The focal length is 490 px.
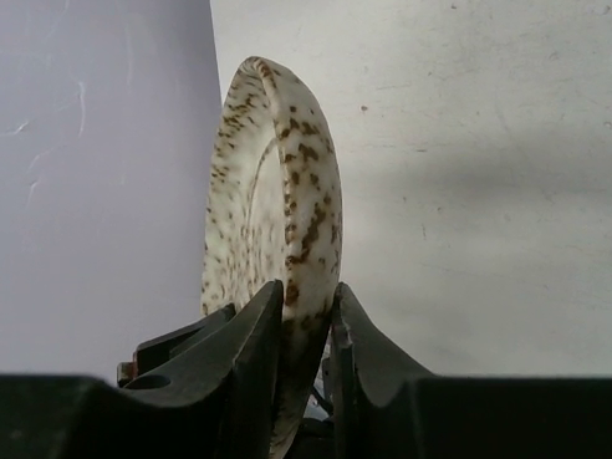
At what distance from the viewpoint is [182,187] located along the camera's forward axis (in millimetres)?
624

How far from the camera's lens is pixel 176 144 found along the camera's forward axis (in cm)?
61.3

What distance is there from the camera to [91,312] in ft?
1.898

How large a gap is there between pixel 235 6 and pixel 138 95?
157 millimetres

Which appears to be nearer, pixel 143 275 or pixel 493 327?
pixel 493 327

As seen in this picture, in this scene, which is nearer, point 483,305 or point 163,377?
point 163,377

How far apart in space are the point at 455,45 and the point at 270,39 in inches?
8.79

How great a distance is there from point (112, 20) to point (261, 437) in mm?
578

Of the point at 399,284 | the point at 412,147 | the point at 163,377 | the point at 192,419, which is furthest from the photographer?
the point at 399,284

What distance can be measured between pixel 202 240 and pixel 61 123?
8.36 inches

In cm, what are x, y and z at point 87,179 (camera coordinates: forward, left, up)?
(56.1, 24.6, 5.6)

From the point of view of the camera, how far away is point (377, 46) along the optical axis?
36.4cm

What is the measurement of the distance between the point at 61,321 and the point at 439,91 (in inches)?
18.86

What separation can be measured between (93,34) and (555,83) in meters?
0.484

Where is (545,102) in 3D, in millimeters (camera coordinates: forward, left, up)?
(266, -134, 71)

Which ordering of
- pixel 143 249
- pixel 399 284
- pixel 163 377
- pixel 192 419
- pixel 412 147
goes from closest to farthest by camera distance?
pixel 192 419, pixel 163 377, pixel 412 147, pixel 399 284, pixel 143 249

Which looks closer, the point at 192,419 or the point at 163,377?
the point at 192,419

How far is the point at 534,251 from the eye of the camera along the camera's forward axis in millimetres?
288

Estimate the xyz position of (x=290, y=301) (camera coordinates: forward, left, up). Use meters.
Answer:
(0.117, 0.004, -0.017)

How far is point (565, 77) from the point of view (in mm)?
255

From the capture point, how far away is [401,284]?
0.391 metres

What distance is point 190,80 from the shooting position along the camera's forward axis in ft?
2.011

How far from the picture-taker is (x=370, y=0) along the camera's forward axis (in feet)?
1.183
